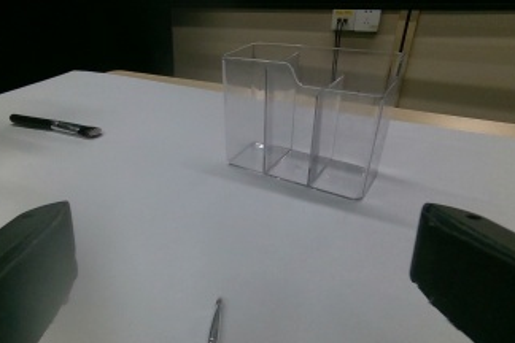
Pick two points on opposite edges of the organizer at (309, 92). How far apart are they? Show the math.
Actual size ≈ 11.7 cm
Opposite edges: (303, 185), (314, 47)
Size in pixels = √((314 − 303)² + (185 − 47)²) = 138 px
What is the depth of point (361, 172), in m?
0.258
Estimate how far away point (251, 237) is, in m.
0.245
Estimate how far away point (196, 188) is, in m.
0.303
